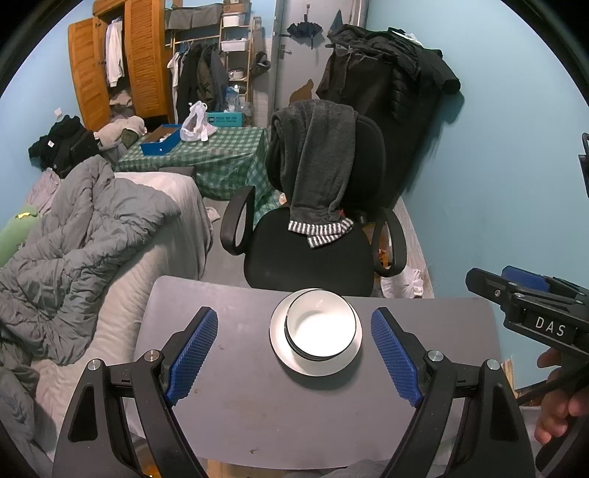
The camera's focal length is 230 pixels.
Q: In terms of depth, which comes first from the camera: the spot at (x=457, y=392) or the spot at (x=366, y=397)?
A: The spot at (x=457, y=392) is closer to the camera.
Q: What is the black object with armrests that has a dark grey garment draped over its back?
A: An office chair
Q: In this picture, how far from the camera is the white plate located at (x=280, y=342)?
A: Somewhere near 37.3 cm.
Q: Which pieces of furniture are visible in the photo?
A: Tables, a chair, a bed and a wardrobe
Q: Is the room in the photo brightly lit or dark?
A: Brightly lit
